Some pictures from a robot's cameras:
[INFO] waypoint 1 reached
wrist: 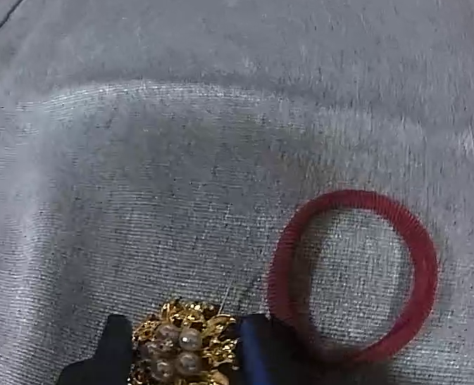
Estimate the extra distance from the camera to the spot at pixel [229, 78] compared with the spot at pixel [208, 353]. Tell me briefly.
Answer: About 6.3 cm.
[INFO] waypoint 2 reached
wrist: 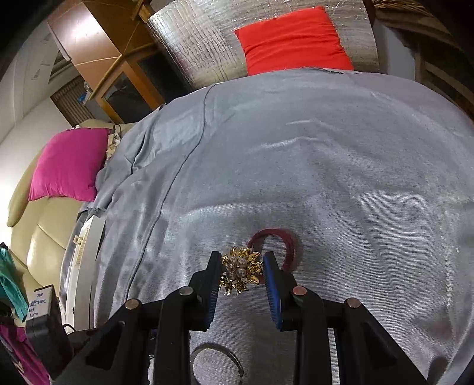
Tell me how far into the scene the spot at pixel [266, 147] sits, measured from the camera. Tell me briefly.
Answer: Estimated at 28.1 cm.
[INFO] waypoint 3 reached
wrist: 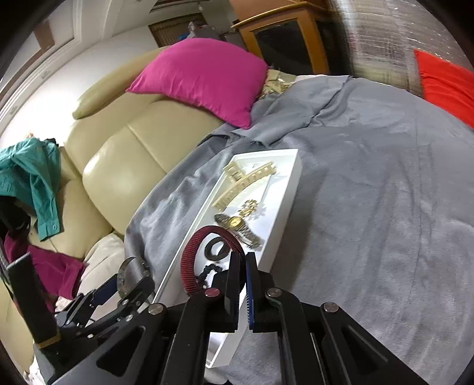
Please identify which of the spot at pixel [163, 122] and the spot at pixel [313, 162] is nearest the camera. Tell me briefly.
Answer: The spot at pixel [313, 162], by the look of it.
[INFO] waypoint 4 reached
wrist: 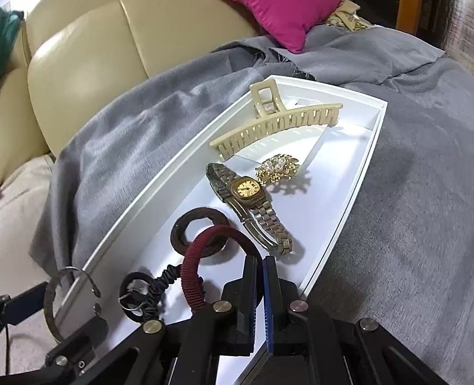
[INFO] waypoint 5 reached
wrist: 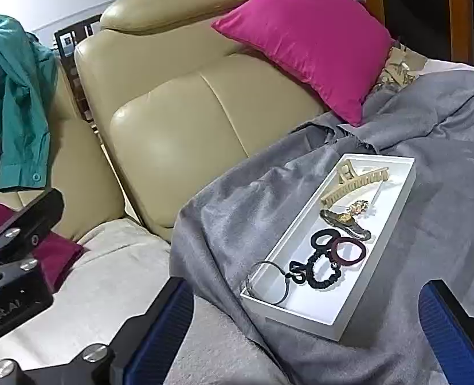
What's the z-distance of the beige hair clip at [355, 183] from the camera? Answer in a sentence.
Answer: I'd say 57.0 cm.
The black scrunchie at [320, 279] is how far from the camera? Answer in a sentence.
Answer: It's 46.4 cm away.
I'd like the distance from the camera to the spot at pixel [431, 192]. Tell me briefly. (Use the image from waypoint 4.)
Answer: Somewhere near 15.6 cm.
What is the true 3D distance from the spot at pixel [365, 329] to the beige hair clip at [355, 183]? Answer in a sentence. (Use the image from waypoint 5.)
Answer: It comes to 26.7 cm.
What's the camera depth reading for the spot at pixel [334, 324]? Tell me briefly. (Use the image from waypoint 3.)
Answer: 5.4 cm, roughly.
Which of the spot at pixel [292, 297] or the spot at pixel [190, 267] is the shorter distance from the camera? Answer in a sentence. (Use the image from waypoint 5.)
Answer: The spot at pixel [292, 297] is closest.
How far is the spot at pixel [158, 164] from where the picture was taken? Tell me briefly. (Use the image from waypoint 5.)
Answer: Somewhere near 71.7 cm.
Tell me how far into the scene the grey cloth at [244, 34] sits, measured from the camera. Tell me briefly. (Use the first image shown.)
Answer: Estimated at 19.2 cm.
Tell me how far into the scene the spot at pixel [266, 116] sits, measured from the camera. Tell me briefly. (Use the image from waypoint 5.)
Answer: 76.0 cm, roughly.
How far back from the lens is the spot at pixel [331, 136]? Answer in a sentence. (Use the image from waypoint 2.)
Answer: That's 23.1 cm.
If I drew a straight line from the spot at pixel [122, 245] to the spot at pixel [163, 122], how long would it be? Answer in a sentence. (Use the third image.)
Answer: The distance is about 38.5 cm.
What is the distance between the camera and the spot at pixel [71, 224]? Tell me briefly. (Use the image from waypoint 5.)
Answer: Roughly 71.8 cm from the viewpoint.
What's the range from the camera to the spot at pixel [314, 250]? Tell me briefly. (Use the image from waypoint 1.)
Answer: Estimated at 13.2 cm.
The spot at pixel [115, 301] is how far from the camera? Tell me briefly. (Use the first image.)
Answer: About 13.2 cm.
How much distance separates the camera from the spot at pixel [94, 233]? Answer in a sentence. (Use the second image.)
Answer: I'd estimate 35.3 cm.
